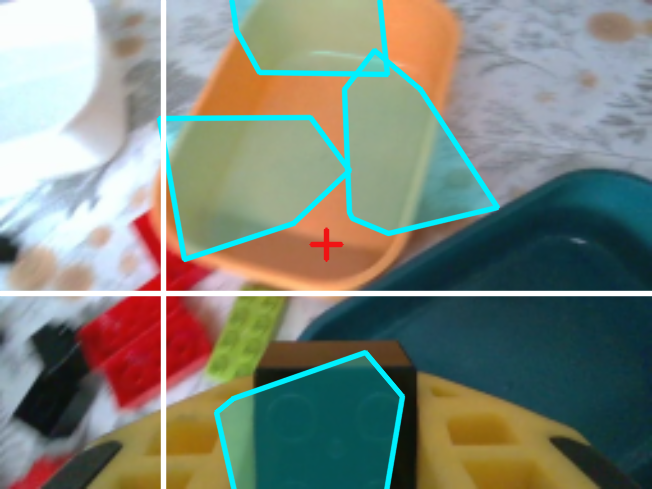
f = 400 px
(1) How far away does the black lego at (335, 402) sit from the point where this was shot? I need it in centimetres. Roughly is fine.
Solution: 7 cm
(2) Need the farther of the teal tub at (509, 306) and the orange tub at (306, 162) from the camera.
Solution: The orange tub
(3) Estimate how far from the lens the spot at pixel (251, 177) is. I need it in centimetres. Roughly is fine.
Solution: 32 cm
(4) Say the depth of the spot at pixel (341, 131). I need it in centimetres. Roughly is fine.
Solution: 33 cm
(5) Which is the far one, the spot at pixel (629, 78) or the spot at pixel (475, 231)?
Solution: The spot at pixel (629, 78)
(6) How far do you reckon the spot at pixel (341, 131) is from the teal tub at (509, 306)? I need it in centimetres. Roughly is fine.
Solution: 18 cm
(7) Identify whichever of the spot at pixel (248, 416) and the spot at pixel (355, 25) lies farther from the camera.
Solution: The spot at pixel (355, 25)
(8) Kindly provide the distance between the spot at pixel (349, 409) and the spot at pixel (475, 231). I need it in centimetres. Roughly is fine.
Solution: 17 cm
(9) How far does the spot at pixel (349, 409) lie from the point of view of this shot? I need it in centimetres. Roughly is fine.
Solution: 7 cm
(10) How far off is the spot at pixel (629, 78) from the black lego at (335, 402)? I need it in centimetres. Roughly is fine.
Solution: 39 cm
